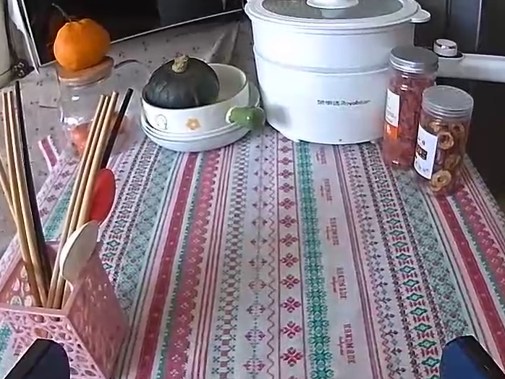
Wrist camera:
(1) From the camera's view, to reach the white electric pot seen at (324, 49), which way must the dark squash seen at (183, 82) travel horizontally? Return JSON.
Solution: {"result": "right"}
(2) When the white electric pot seen at (324, 49) is moved to the pink perforated utensil holder seen at (91, 327), does it go right or left in the photo? Return JSON.
Solution: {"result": "left"}
(3) Quick check: is the dark squash seen at (183, 82) narrow enough for fingers that open to 20 cm? Return JSON.
Solution: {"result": true}
(4) To end up at the white electric pot seen at (324, 49), does the pink perforated utensil holder seen at (91, 327) have to move farther from the camera or closer to it? Return JSON.
Solution: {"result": "farther"}
(5) For the pink perforated utensil holder seen at (91, 327) to reach the dark squash seen at (183, 82), which depth direction relative to the camera is needed: farther or closer? Return JSON.
Solution: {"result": "farther"}
(6) If the robot picked up the pink perforated utensil holder seen at (91, 327), which way would it have to carry it in the image to reach the white electric pot seen at (324, 49), down or up? Return JSON.
Solution: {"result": "up"}
(7) To head to the dark squash seen at (183, 82), should the pink perforated utensil holder seen at (91, 327) move down or up in the image? Return JSON.
Solution: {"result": "up"}
